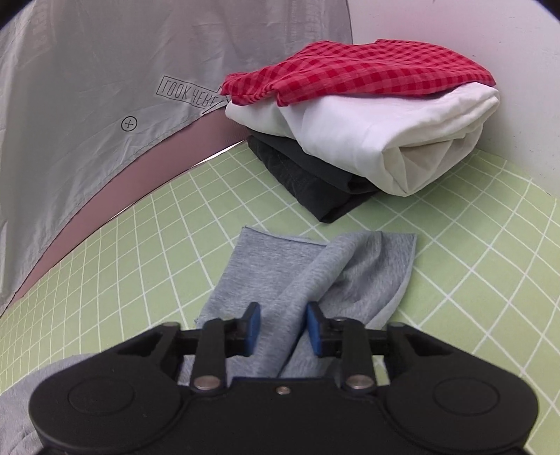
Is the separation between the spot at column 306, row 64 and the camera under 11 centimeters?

no

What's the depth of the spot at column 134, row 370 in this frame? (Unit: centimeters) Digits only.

5.4

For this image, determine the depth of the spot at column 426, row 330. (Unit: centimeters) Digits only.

16.5

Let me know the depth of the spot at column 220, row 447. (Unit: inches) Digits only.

1.4

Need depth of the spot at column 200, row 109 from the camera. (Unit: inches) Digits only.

15.8

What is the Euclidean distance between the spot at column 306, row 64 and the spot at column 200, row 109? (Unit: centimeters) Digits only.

28.2

